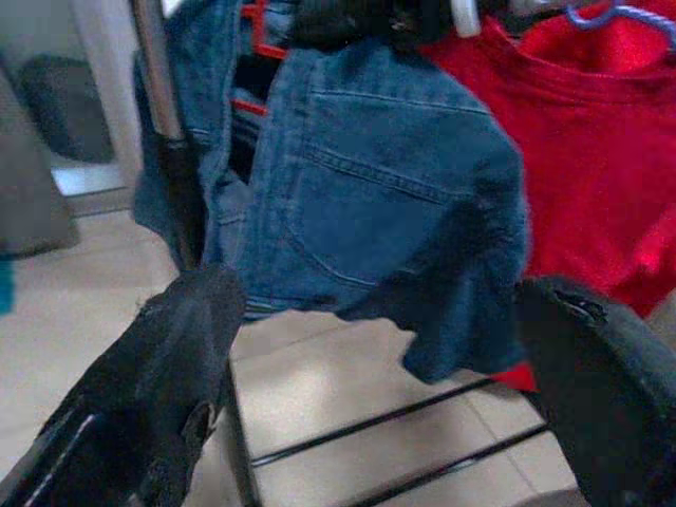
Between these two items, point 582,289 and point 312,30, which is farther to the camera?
point 312,30

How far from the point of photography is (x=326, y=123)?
34.3 cm

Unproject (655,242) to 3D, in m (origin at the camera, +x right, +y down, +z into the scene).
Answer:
(0.359, -0.014, 0.492)

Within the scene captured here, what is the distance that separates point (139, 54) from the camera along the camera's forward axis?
291mm

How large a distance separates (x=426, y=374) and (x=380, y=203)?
0.206m

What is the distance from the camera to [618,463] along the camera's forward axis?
68 mm

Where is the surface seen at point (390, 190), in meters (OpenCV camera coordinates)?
(0.040, -0.054, 0.370)

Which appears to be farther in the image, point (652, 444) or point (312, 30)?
point (312, 30)

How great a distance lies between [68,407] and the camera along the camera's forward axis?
0.058 m

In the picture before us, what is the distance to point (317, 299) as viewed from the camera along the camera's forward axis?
424mm

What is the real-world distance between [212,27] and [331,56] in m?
0.101

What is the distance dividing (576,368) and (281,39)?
35.5 cm

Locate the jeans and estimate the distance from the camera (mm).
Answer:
(370, 201), 376 mm

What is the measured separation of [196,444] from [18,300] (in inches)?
49.45

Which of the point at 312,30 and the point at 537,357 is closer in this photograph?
the point at 537,357

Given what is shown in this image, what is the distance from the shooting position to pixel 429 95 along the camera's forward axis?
0.333 m

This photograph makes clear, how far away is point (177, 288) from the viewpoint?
0.272 feet

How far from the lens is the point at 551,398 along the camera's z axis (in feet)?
0.285
